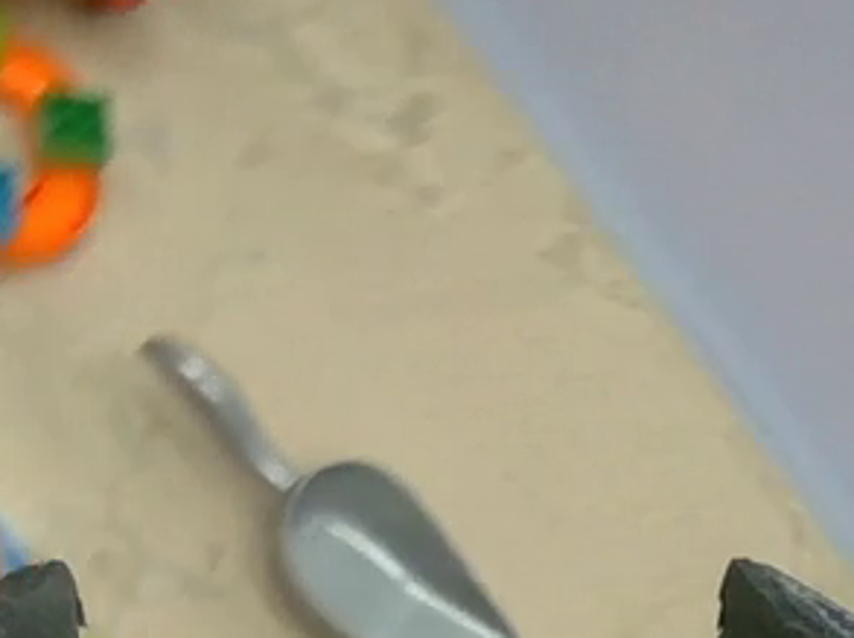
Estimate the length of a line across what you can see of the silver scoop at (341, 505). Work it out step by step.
True size ≈ 6.6 cm
Endpoints: (280, 567), (377, 470)
Size in the image = √((377 − 280)² + (567 − 470)²) = 137 px
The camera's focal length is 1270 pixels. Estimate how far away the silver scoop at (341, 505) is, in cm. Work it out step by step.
Distance from the camera = focal length × true size ÷ size in the image = 1270 × 6.6 ÷ 137 = 61.2 cm
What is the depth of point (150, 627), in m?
0.561
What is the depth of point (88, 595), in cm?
55.4
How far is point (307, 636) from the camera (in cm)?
59.6
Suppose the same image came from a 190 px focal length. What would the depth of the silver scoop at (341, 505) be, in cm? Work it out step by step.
Distance from the camera = focal length × true size ÷ size in the image = 190 × 6.6 ÷ 137 = 9.2 cm
